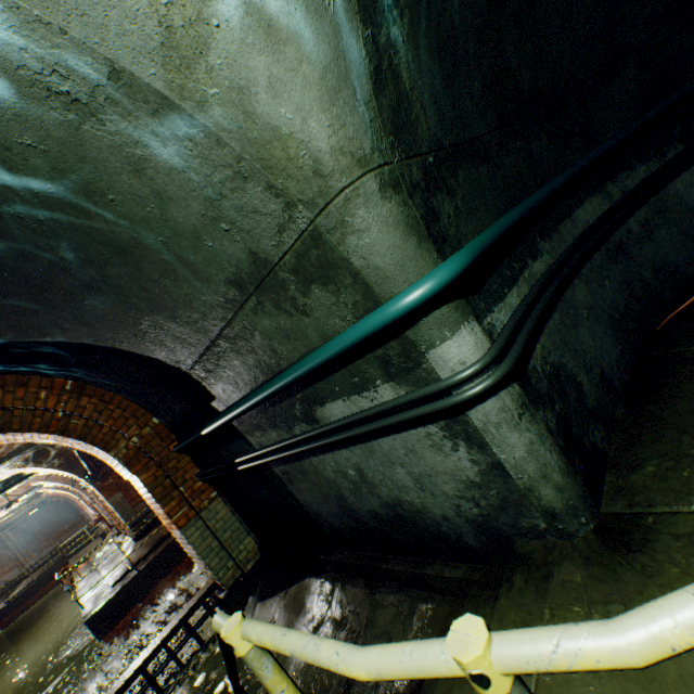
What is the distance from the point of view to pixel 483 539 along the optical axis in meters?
2.36

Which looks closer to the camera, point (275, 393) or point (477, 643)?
point (477, 643)

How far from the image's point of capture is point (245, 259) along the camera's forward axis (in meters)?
2.14

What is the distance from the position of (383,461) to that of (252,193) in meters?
1.98

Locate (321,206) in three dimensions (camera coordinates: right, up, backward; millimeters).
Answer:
(-125, 689, -1702)

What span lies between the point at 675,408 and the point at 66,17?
3.73 m

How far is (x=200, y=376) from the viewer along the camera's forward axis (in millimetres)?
3508

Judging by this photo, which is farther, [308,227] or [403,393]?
[403,393]

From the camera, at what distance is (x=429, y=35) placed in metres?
2.02

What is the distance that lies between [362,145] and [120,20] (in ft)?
3.30

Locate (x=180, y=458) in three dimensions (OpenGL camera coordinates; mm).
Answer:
(-2413, -1612, -5031)

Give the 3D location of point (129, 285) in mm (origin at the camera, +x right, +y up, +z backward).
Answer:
(-1673, 471, -2670)

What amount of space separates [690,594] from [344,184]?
1671 mm

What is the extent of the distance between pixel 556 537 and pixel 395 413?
114 cm

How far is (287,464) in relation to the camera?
11.5 feet

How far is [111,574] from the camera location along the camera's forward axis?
11695mm

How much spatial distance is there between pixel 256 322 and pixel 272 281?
460mm

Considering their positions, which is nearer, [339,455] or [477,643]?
[477,643]

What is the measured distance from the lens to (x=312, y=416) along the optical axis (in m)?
2.82

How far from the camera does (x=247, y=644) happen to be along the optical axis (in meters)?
0.92

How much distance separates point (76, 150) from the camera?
1729 mm

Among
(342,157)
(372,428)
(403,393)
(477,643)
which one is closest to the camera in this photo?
(477,643)

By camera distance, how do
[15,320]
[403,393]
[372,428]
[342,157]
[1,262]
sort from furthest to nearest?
[15,320], [1,262], [372,428], [403,393], [342,157]
